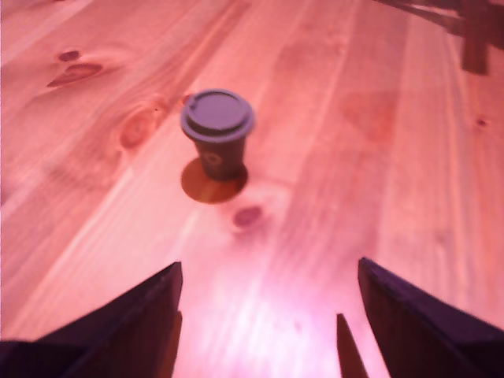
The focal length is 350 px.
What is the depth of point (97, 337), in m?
0.079
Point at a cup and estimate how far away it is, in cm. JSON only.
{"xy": [217, 120], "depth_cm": 16.8}
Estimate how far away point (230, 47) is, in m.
0.282
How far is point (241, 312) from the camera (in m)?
0.151
